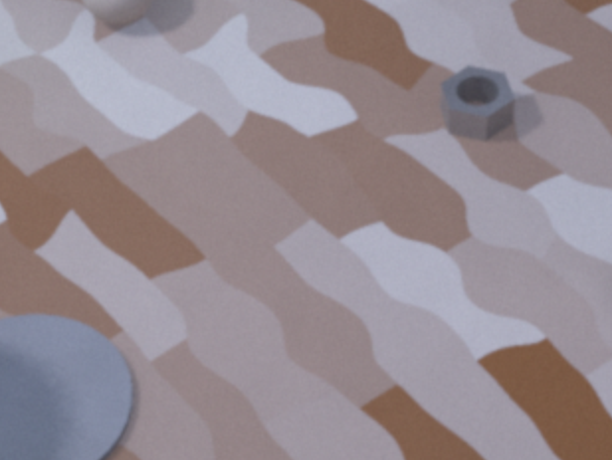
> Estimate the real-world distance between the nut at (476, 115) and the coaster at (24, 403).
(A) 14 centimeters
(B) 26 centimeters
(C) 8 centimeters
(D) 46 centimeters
(B) 26 centimeters
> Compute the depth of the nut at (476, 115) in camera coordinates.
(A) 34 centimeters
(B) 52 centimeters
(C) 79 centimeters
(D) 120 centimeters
(C) 79 centimeters
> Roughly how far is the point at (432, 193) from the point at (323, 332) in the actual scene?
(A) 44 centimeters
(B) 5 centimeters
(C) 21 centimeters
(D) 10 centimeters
(D) 10 centimeters
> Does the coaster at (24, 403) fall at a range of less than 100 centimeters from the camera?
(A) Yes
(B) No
(A) Yes
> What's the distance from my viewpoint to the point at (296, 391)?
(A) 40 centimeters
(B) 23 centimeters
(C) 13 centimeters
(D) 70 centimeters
(D) 70 centimeters
